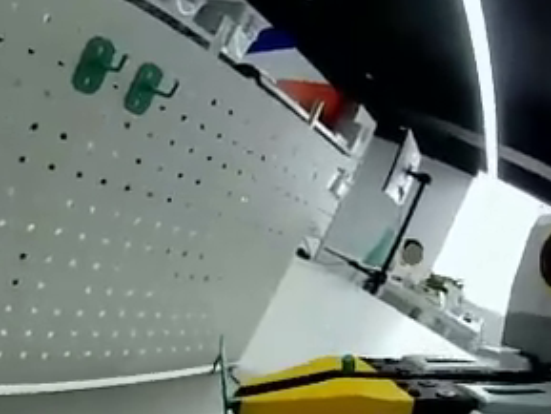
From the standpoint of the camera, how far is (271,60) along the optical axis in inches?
155.14

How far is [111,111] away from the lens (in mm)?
295

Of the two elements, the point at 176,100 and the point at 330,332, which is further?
the point at 330,332

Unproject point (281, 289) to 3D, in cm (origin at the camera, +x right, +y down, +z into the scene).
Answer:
(2.0, 25.5, 125.0)

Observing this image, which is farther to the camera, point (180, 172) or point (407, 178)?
point (407, 178)

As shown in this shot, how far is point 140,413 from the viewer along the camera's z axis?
0.382 meters

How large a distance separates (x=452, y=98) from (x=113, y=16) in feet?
14.474

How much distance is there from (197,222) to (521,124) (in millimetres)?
4378

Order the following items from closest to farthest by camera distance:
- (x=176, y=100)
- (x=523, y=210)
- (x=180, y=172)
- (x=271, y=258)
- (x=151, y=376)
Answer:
(x=176, y=100) < (x=180, y=172) < (x=151, y=376) < (x=271, y=258) < (x=523, y=210)

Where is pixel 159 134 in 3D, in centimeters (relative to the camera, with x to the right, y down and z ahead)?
(-10.0, -6.5, 33.9)

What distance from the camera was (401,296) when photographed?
3265mm

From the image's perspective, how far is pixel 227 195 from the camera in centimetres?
43.7

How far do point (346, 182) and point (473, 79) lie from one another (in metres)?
1.832

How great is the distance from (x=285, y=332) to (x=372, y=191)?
188.59 inches

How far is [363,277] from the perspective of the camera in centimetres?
224.7

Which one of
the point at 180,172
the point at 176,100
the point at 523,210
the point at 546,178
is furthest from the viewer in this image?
the point at 523,210

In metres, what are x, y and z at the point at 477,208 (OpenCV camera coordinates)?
(2.905, -0.041, 5.281)

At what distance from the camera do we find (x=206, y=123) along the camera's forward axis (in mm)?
376

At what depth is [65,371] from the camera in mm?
348

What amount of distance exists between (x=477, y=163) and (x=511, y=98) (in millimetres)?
2064

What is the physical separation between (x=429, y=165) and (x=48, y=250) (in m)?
5.999

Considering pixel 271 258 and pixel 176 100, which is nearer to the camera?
pixel 176 100

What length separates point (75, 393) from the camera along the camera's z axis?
1.163ft
